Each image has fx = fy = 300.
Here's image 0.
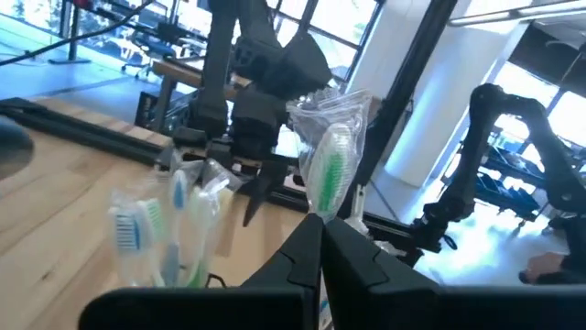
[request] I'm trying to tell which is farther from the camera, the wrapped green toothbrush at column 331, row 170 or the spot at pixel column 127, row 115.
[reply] the spot at pixel column 127, row 115
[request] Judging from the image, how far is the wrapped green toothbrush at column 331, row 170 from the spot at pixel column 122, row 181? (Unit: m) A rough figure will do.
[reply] about 0.5 m
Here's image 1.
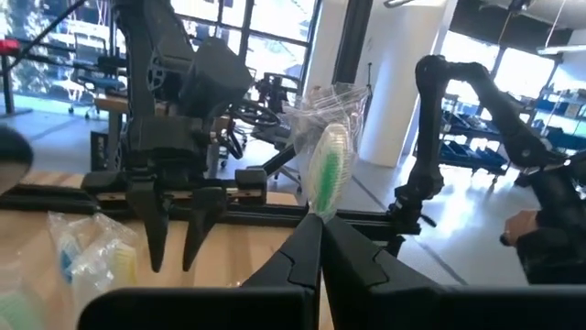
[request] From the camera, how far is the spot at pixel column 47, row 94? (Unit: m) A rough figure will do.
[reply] about 3.6 m
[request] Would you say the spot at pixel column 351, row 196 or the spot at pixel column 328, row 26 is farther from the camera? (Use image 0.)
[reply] the spot at pixel column 328, row 26
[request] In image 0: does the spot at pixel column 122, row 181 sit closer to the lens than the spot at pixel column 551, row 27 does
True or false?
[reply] true
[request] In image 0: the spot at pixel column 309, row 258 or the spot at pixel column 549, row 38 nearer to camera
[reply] the spot at pixel column 309, row 258
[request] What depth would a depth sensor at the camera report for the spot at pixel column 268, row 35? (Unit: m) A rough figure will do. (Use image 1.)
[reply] about 4.0 m
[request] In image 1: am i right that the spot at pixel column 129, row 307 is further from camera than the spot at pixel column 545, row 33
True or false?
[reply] false
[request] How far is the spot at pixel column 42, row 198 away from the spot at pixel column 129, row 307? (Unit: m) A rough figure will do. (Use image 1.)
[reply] about 0.7 m
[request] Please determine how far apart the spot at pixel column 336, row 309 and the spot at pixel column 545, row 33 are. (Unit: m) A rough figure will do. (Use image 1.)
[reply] about 6.2 m
